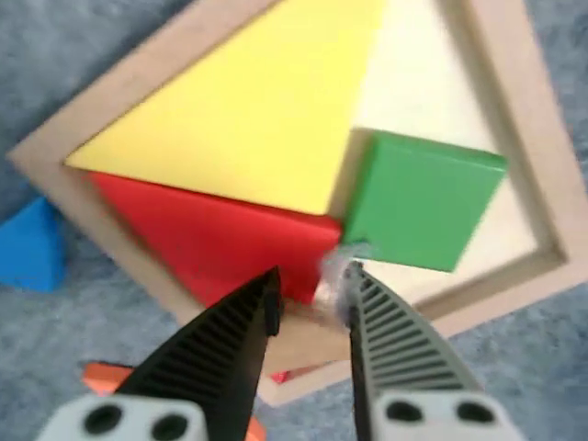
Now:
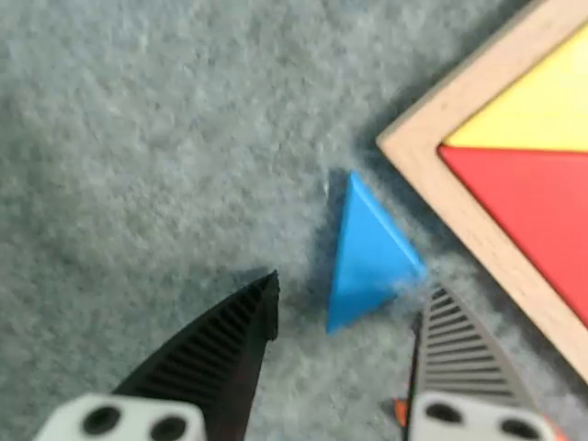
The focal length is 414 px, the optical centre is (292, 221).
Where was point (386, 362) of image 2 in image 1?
[78, 333]
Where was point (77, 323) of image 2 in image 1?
out of view
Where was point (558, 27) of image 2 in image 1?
[143, 81]
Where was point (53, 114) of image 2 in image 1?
out of view
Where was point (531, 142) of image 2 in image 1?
[139, 175]
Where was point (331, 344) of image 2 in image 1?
[26, 313]
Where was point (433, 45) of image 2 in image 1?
[63, 69]
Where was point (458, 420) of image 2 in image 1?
on the gripper
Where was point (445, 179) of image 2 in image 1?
[74, 193]
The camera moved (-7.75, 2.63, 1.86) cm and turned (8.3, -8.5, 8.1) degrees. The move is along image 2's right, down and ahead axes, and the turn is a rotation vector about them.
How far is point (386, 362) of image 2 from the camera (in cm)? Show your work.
In image 1: (78, 333)
Lens distortion: small
With the camera's turn undone = (78, 333) rotated by (-8.3, 8.5, -8.1) degrees = (163, 416)
Shift in x = 163 - 386 = -223 px
Pixels from centre = 163 - 292 = -129 px
Depth = (focal length * move right - pixels from centre * move ahead) / shift = (414 * (-7.75) - (-129) * 1.86) / (-223) = (-3208.5 - (-239.94)) / (-223) = -2968.56 / (-223) = 13.3 cm
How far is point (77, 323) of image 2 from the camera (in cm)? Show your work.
In image 1: out of view, so can't triangulate
Depth ≈ 14.1 cm
